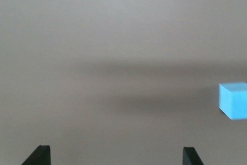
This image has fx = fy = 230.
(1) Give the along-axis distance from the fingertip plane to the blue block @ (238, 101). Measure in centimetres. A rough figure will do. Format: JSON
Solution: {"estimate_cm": 29}
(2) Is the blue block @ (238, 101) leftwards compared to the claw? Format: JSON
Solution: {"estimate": false}
